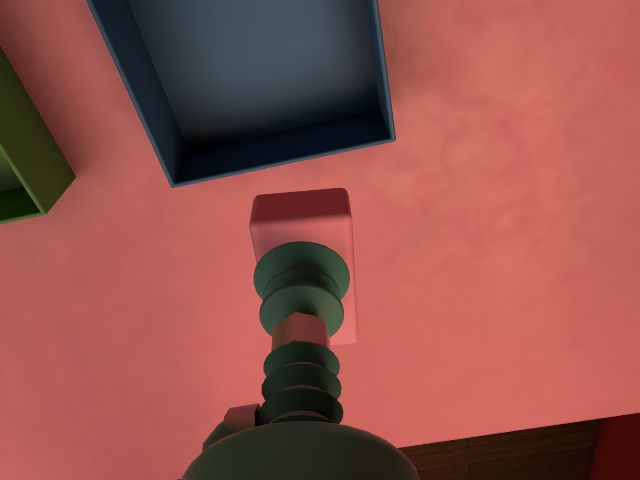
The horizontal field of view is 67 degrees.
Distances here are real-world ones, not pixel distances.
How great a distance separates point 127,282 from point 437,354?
0.29 m

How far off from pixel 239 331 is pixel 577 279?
0.977ft

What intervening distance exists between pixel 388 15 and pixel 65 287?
0.33 metres

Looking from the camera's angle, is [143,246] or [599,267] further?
[599,267]

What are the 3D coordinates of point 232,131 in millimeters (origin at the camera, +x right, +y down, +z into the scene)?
(-58, -72, 320)

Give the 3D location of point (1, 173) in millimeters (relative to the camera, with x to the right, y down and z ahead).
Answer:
(-221, -46, 333)

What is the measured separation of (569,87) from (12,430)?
609 mm

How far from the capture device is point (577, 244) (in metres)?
0.39

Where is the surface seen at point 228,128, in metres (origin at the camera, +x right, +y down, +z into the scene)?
(-0.061, -0.074, 0.319)

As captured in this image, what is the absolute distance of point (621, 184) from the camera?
35.6cm

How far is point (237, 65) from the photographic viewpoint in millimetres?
295

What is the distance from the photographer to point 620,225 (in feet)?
1.24

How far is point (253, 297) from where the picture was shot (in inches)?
16.15

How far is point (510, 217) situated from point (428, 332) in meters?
0.13

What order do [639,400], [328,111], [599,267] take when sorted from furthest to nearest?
[639,400] → [599,267] → [328,111]

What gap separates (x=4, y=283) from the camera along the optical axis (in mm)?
394

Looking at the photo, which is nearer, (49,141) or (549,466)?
(49,141)

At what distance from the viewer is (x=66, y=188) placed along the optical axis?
325mm

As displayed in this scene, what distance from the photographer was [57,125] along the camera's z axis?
0.32 meters

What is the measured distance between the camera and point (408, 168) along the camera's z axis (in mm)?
343

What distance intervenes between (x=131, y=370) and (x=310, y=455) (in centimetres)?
44.5

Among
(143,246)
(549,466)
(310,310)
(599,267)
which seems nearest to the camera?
(310,310)
